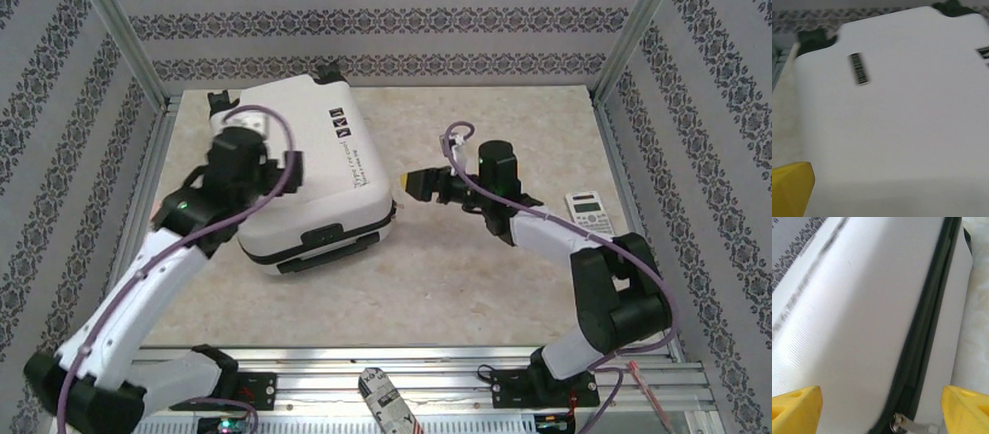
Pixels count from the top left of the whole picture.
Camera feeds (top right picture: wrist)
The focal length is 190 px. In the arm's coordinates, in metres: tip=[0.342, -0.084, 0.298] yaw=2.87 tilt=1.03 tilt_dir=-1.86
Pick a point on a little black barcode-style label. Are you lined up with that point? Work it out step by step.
Little black barcode-style label: pixel (859, 69)
Spot straight below the gripper: (903, 195)
Error right in the picture ≈ -0.058 m
Error up in the picture ≈ 0.145 m
Picture right, in the arm's axes = (cos(yaw), sin(yaw)) = (cos(2.87), sin(2.87)) = (-0.963, 0.268)
Picture up, in the arm's axes = (-sin(yaw), cos(yaw)) = (-0.268, -0.963)
Move = error right * picture right + error up * picture up = -0.058 * (-0.963, 0.268) + 0.145 * (-0.268, -0.963) = (0.017, -0.155) m
Target = tip + move = (0.342, -0.084) + (0.017, -0.155) = (0.359, -0.239) m
Length of the move = sqrt(0.017^2 + (-0.155)^2) = 0.156 m
Lined up (within 0.02 m)? 0.156 >= 0.02, so no
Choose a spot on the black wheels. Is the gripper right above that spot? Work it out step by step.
Black wheels: pixel (813, 37)
Spot straight below the gripper: (903, 195)
Error right in the picture ≈ -0.145 m
Error up in the picture ≈ 0.224 m
Picture right, in the arm's axes = (cos(yaw), sin(yaw)) = (cos(2.87), sin(2.87)) = (-0.963, 0.268)
Picture up, in the arm's axes = (-sin(yaw), cos(yaw)) = (-0.268, -0.963)
Move = error right * picture right + error up * picture up = -0.145 * (-0.963, 0.268) + 0.224 * (-0.268, -0.963) = (0.080, -0.255) m
Target = tip + move = (0.342, -0.084) + (0.080, -0.255) = (0.422, -0.339) m
Length of the move = sqrt(0.080^2 + (-0.255)^2) = 0.267 m
Lined up (within 0.02 m)? 0.267 >= 0.02, so no
